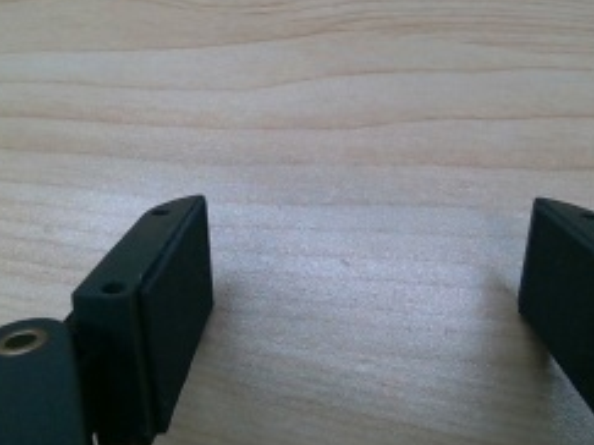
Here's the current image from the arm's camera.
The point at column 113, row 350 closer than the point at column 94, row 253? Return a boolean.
true
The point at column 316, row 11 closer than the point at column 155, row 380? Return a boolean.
false
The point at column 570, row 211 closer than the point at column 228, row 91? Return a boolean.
true
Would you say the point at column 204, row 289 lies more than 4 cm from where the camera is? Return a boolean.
true
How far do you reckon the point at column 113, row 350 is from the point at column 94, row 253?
approx. 5.0 cm
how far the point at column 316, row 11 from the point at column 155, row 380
approx. 11.2 cm
